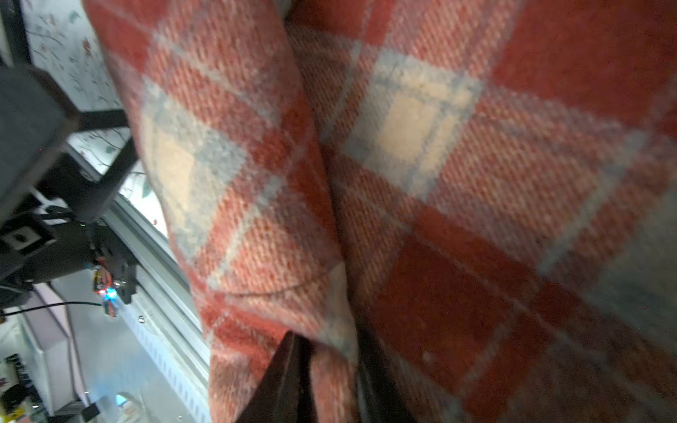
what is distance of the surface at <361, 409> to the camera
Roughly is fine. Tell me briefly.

The depth is 80 millimetres.

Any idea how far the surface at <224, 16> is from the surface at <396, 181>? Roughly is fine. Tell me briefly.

68 millimetres

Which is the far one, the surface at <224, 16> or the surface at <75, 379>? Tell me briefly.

The surface at <75, 379> is further away.

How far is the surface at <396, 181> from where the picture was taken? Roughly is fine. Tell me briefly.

It's roughly 85 millimetres from the lens.

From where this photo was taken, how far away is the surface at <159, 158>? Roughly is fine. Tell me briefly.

Close to 82 millimetres.

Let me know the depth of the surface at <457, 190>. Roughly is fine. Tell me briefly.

75 millimetres.

